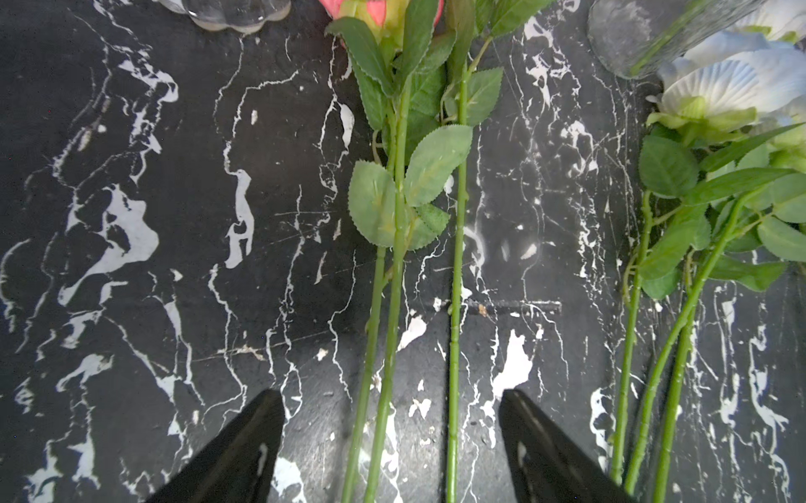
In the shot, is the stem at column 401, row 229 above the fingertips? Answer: Yes.
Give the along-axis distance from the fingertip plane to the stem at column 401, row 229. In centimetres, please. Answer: About 7.9 centimeters.
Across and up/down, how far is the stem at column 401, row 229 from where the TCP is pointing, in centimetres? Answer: Right by 0.4 centimeters; up by 2.6 centimeters.
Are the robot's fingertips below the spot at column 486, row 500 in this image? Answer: No.
